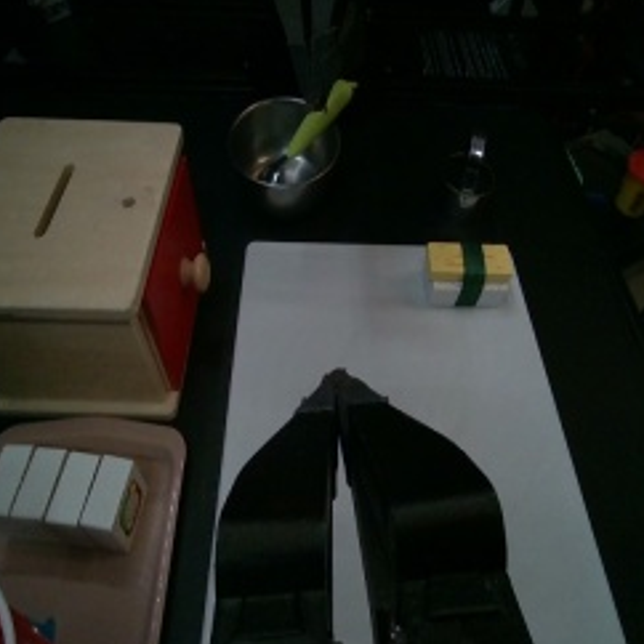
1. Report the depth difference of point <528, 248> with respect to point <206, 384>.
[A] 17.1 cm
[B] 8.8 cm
B
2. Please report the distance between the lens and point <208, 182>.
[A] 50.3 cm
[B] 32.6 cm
A
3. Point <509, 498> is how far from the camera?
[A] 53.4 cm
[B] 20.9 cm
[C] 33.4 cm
C
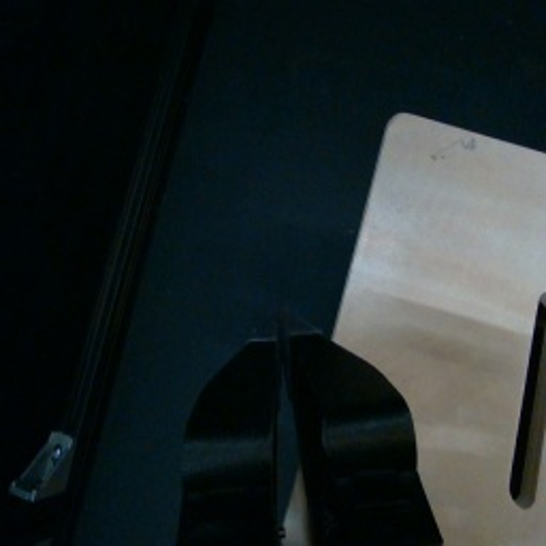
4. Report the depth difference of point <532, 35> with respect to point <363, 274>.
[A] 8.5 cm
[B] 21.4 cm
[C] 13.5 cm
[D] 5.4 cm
C
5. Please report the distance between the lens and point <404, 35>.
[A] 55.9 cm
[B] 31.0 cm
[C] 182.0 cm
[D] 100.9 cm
B
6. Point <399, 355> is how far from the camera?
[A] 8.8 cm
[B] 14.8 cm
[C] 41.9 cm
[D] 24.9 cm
B
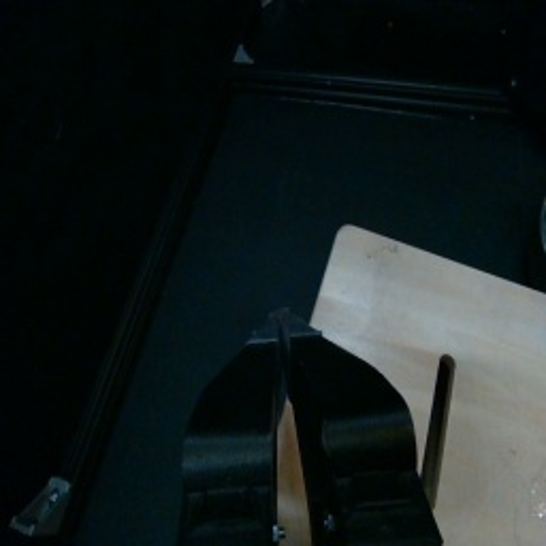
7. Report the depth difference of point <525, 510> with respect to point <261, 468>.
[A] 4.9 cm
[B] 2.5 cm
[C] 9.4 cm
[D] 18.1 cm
C
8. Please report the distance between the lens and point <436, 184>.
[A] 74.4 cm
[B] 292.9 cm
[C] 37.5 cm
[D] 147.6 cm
C
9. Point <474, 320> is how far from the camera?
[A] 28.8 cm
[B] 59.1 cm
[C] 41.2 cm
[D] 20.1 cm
D
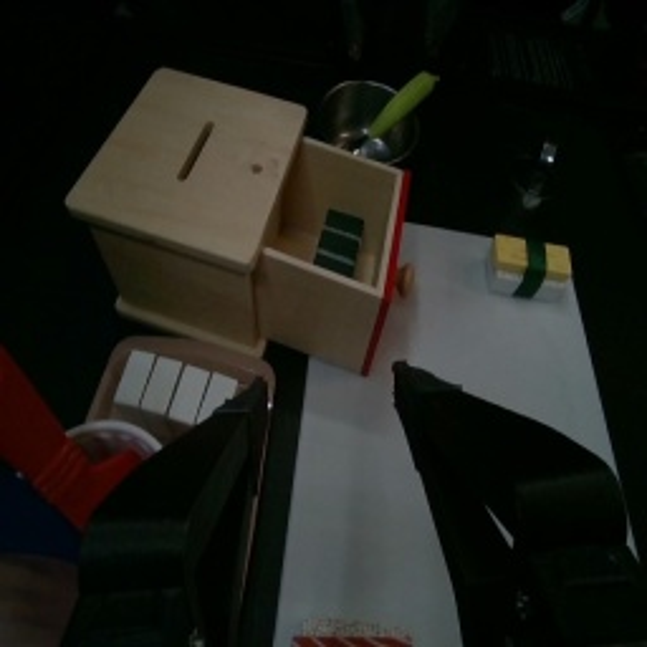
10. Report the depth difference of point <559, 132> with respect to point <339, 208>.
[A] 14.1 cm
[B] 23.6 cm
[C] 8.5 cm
A
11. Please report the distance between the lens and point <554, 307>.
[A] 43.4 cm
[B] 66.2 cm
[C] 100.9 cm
A
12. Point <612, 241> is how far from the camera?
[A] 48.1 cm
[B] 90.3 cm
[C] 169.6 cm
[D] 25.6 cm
A
